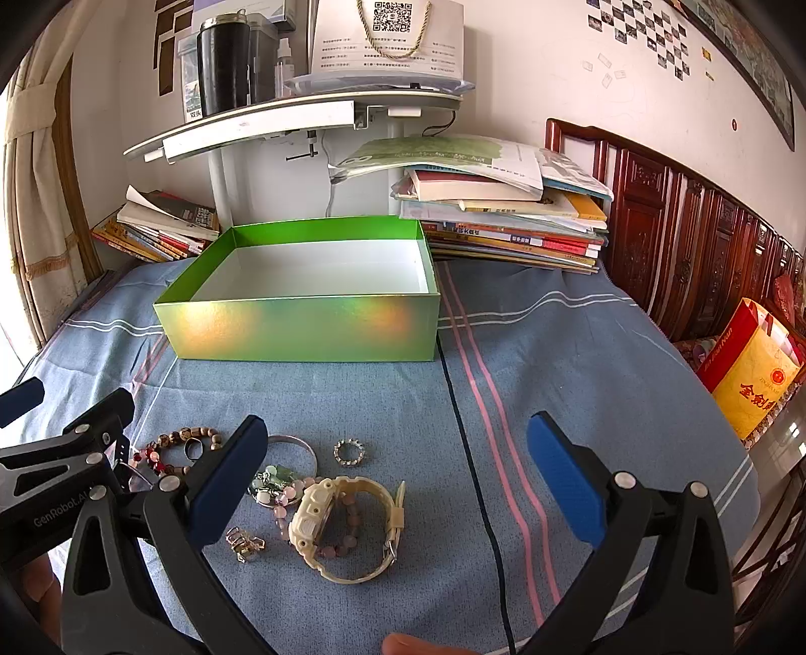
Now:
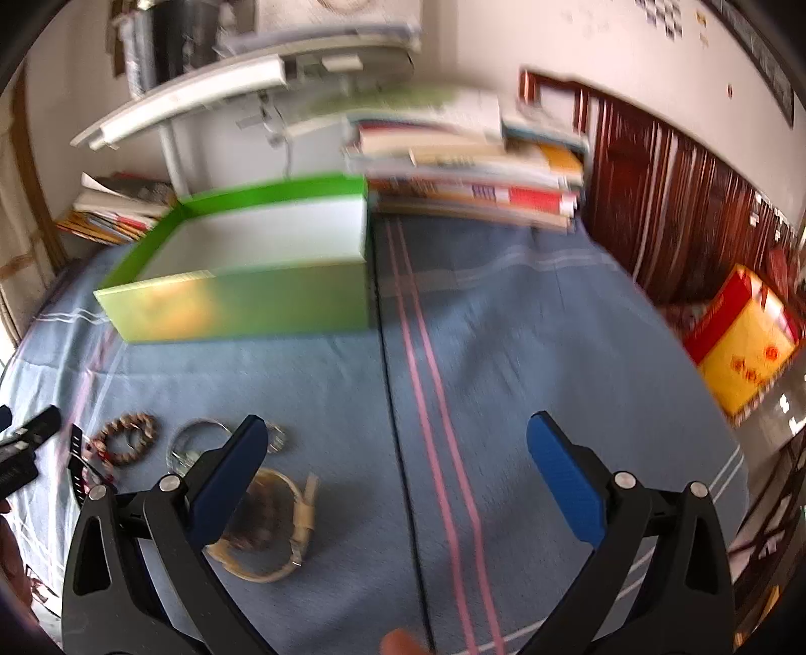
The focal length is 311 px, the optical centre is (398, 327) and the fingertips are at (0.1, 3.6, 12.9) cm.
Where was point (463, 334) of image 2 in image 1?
[515, 363]
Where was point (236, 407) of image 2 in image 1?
[310, 425]
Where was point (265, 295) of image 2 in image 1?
[334, 322]
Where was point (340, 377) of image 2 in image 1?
[412, 399]
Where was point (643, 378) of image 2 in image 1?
[664, 401]
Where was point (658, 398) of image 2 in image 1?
[677, 419]
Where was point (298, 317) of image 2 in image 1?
[367, 344]
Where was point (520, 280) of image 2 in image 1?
[557, 316]
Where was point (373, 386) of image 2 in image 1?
[442, 407]
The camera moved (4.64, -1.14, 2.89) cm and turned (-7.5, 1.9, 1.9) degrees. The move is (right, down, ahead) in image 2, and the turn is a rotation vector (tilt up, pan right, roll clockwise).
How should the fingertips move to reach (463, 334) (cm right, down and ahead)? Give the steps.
In image 1: (515, 363)
Lens distortion: too large to triangulate
Depth ≈ 23.9 cm
Right of the camera = (x - centre x) * depth / focal length = (463 - 398) * 23.9 / 311 = 5.0 cm
Down from the camera = (y - centre y) * depth / focal length = (334 - 327) * 23.9 / 311 = 0.5 cm
From the fingertips = (right, down, depth) - fingertips = (5.0, 0.5, 23.9) - (0.1, 3.6, 12.9) = (4.9, -3.1, 11.0) cm
Is that point where the fingertips would close? no
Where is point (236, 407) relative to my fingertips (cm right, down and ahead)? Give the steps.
In image 1: (310, 425)
Lens distortion: too large to triangulate
Depth ≈ 20.2 cm
Right of the camera ≈ -12.0 cm
Down from the camera ≈ 5.9 cm
From the fingertips = (right, down, depth) - fingertips = (-12.0, 5.9, 20.2) - (0.1, 3.6, 12.9) = (-12.1, 2.3, 7.3) cm
Is that point where the fingertips would close? no
